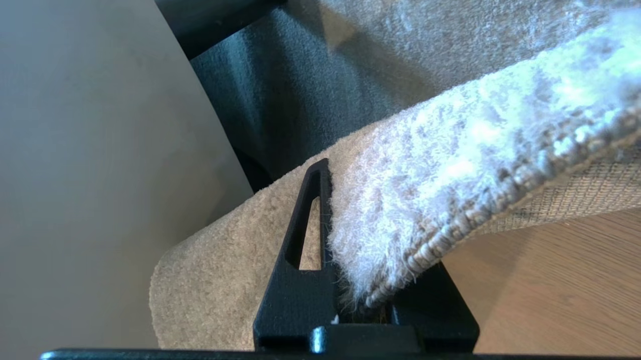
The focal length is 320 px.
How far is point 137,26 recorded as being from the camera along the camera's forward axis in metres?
0.21

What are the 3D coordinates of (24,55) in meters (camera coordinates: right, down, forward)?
(-0.157, -0.067, 0.169)

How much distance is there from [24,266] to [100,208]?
0.05 meters

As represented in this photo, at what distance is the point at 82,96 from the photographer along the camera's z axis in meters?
0.19

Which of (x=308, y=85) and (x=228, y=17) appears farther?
(x=308, y=85)

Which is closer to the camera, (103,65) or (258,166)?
(103,65)

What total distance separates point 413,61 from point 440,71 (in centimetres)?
2.4

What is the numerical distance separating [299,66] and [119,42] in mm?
203

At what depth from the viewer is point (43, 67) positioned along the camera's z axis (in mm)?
175

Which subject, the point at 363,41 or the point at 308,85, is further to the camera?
the point at 308,85

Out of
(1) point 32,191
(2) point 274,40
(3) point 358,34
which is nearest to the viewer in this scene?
(1) point 32,191

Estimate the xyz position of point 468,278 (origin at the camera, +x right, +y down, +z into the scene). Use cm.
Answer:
(17.7, 11.7, 38.7)

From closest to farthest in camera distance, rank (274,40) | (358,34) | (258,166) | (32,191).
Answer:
(32,191) → (358,34) → (274,40) → (258,166)

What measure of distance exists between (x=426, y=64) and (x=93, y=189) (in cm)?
25.7

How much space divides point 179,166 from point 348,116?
19.2 cm

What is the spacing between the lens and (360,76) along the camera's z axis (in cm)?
31.4

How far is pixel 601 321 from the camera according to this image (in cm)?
28.3

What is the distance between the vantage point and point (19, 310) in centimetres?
20.0

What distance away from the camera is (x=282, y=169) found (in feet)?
1.88

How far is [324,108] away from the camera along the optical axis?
39.0cm

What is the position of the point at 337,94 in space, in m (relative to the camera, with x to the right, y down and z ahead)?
(0.017, -0.096, 0.353)

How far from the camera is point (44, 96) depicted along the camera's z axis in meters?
0.18

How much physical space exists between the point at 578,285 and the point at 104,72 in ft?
1.32
